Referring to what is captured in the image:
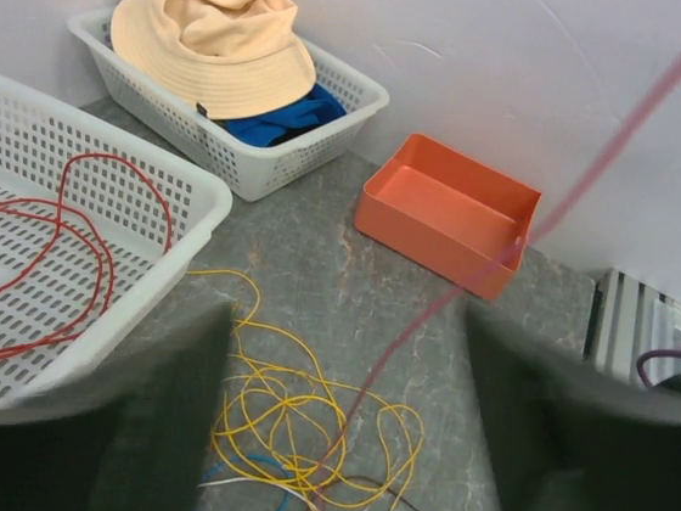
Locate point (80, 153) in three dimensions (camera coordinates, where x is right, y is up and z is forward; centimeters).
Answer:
(-25.3, 9.9, 46.7)

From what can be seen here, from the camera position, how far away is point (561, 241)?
0.671 metres

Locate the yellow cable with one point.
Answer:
[286,421]

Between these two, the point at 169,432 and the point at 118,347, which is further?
the point at 118,347

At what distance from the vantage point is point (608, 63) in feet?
1.727

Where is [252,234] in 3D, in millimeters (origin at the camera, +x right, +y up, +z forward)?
(-100, 24, 545)

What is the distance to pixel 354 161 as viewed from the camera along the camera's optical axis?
0.692 metres

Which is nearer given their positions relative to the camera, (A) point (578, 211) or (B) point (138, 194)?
(B) point (138, 194)

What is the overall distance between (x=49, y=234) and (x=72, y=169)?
68 millimetres

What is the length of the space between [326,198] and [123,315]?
345mm

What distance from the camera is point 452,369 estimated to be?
0.481m

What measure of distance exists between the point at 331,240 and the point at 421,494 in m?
0.291

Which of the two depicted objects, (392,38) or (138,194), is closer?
(138,194)

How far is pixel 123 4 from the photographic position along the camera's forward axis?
0.605m

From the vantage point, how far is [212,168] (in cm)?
56.8

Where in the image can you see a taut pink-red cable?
(444, 299)

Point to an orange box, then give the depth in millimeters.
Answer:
(451,209), 660 millimeters

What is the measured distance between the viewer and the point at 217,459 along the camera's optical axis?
0.370 m

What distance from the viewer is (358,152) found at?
74.1 centimetres

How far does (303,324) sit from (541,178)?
15.33 inches
